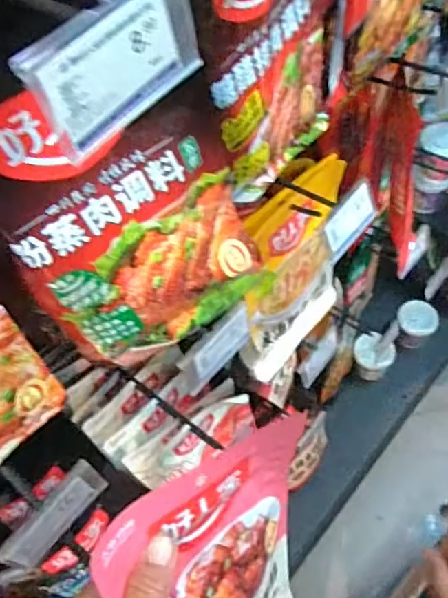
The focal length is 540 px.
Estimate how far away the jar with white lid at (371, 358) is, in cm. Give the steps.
Edges: (374, 331), (374, 381)
Physical span ≈ 11.4 cm
Span in pixels = 381 - 331 = 50 px
Depth = focal length · physical span / span in pixels = 540 · 11.4 / 50 = 123.1 cm
